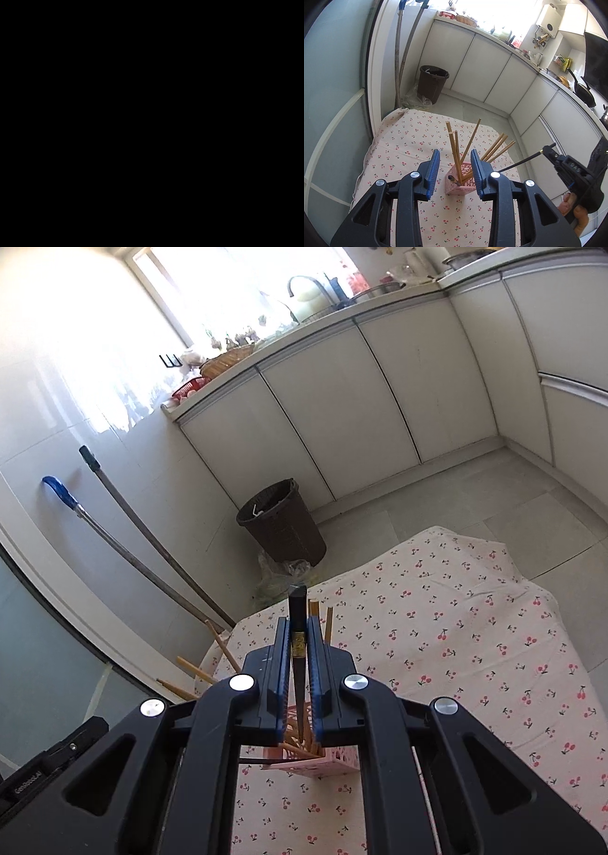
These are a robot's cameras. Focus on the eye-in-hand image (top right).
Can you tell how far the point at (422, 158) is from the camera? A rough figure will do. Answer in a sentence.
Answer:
It's 366mm away.
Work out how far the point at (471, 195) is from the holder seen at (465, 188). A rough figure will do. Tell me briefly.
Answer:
Just about 100mm.
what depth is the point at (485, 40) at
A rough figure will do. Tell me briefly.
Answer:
Around 842mm.
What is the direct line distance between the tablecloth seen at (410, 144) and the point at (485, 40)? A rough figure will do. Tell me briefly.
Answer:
Close to 1033mm.
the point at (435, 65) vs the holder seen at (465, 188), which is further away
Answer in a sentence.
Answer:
I'd go with the point at (435, 65).
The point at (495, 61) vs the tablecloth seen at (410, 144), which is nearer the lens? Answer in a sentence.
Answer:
The tablecloth seen at (410, 144) is in front.
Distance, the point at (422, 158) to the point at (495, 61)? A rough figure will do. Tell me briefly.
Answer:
About 1057mm apart.
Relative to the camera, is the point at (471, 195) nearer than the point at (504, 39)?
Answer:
yes
